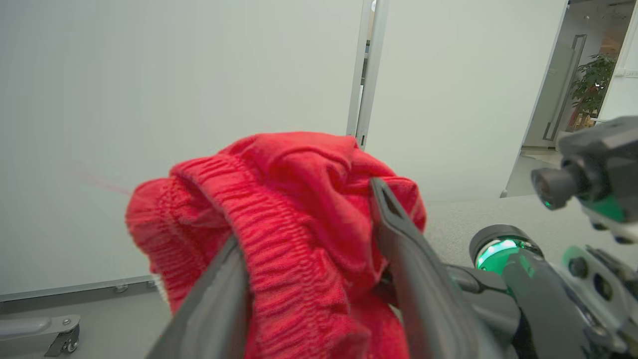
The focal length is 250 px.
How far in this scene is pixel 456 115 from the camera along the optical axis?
3.175 ft

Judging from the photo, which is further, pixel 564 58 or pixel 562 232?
pixel 564 58

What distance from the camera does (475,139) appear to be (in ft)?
3.49

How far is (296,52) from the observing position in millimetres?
653

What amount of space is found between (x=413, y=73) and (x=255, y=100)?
537 mm

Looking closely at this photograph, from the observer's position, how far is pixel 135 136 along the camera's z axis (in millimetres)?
567

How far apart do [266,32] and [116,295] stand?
861mm

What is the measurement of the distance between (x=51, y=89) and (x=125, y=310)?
587 millimetres

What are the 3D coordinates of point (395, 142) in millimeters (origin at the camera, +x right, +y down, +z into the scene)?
(273, -104, 889)

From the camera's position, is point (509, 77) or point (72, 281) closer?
point (72, 281)

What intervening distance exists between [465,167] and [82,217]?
1350 millimetres

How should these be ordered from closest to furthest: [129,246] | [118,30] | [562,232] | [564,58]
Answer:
[118,30] < [562,232] < [129,246] < [564,58]

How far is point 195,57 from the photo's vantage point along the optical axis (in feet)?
1.85

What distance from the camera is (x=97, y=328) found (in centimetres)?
59.5

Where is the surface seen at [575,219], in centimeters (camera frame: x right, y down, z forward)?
(70.7, 13.3, 64.6)

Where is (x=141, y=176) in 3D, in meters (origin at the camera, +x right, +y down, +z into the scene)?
(-0.443, 0.012, 0.597)

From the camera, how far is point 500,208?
0.68 metres

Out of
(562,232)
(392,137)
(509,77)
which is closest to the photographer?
(562,232)

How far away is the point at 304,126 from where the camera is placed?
0.73 meters

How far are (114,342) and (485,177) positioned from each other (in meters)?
1.51

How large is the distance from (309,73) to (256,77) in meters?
0.15

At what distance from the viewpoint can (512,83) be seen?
1048 mm

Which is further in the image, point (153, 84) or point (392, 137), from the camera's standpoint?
point (392, 137)
